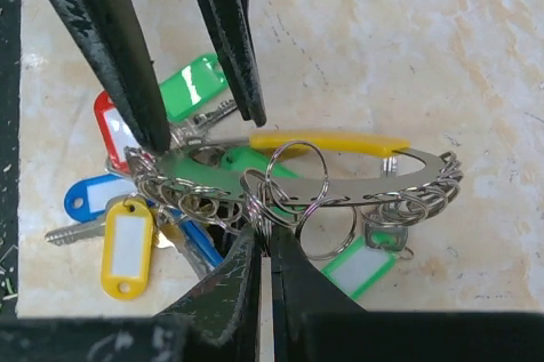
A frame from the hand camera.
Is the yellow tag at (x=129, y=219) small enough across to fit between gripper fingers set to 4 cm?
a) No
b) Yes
b
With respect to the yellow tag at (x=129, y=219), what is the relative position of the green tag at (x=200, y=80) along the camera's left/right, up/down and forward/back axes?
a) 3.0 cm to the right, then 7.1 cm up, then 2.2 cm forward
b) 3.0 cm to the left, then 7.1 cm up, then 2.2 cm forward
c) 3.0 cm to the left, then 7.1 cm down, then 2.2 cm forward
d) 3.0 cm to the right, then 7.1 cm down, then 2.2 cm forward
a
